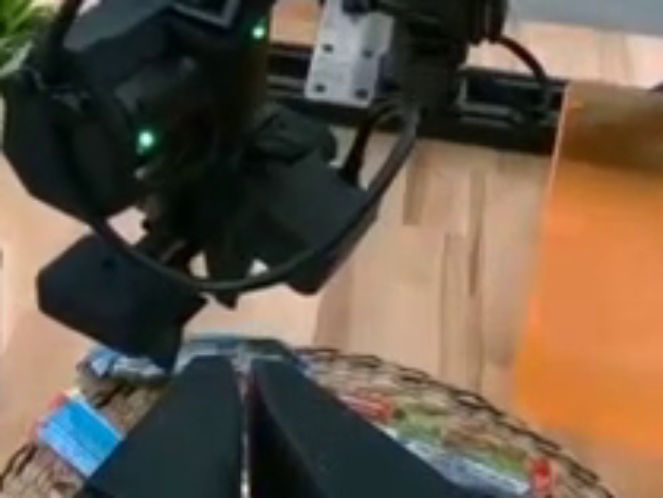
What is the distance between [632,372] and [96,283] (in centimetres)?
28.9

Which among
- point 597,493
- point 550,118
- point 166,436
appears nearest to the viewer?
point 166,436

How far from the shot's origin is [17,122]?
0.377 meters

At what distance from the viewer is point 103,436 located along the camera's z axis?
52.1cm

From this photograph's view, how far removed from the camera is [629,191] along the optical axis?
74.9 centimetres

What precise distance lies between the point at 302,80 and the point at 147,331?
15.23 inches

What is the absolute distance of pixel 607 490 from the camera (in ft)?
1.862

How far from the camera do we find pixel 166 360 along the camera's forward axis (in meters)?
0.485

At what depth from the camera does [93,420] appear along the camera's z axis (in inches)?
20.73

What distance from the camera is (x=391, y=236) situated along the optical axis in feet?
2.268

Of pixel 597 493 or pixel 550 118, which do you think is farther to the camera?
pixel 550 118

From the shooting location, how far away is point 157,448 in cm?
8.1

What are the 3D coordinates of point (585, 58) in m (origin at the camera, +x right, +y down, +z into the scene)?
(0.195, -0.151, 0.854)

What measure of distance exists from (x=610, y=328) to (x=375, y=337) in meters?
0.143

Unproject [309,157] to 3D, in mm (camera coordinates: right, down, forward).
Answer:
(-12, -43, 491)

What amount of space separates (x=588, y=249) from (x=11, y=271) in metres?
0.372

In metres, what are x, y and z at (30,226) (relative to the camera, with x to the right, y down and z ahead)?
(-0.199, -0.014, 0.657)

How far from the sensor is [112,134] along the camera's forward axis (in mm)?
368

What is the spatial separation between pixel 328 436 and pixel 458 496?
14mm

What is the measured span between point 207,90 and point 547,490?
291 millimetres

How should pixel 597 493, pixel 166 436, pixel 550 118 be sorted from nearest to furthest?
pixel 166 436 → pixel 597 493 → pixel 550 118
